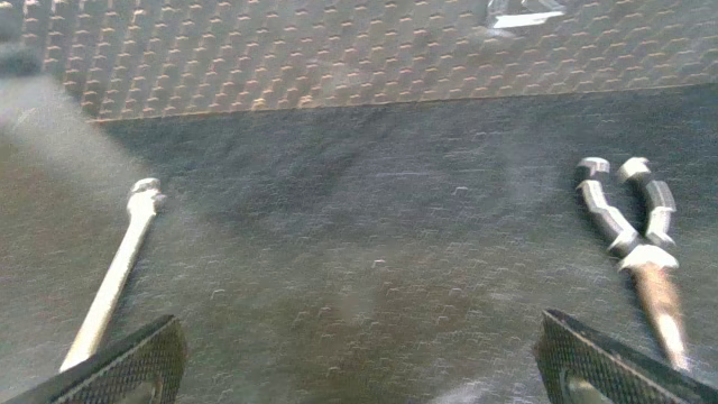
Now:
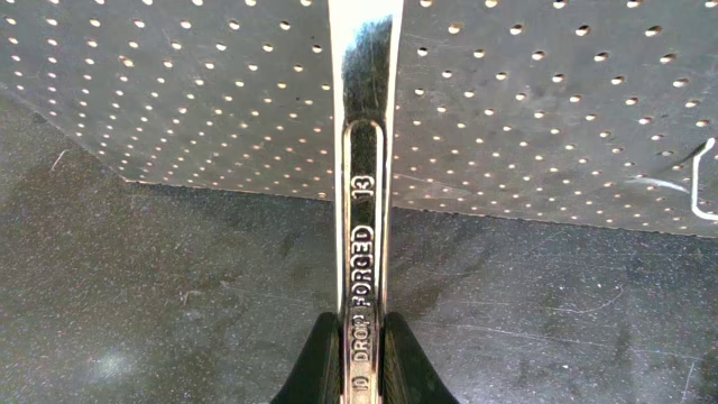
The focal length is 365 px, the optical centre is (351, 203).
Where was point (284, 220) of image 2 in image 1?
[228, 129]
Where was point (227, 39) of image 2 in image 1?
out of view
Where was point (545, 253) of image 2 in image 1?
[438, 120]
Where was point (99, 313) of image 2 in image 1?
[61, 216]
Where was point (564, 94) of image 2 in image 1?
out of view
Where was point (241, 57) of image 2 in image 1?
out of view
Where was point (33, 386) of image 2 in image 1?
out of view
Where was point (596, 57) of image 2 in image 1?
out of view
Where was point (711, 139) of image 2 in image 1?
out of view
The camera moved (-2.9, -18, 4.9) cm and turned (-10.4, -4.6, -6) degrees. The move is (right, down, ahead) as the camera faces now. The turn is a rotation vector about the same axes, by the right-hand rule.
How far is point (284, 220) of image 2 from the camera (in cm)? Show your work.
Same point in image 1: (228, 129)
Lens distortion: small
With the camera's turn undone = (228, 129) rotated by (10.4, 4.6, 6) degrees = (266, 48)
Disparity in y = 48 − 220 = -172 px
Pixels from centre = 48 − 203 = -155 px
Depth = (focal length × move down − pixels from centre × move ahead) ÷ disparity = (365 × (-18) − (-155) × 4.9) ÷ (-172) = (-6570 − (-759.5)) ÷ (-172) = -5810.5 ÷ (-172) = 33.8 cm
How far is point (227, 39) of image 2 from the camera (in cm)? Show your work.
Same point in image 1: out of view, so can't triangulate
Depth ≈ 18.6 cm
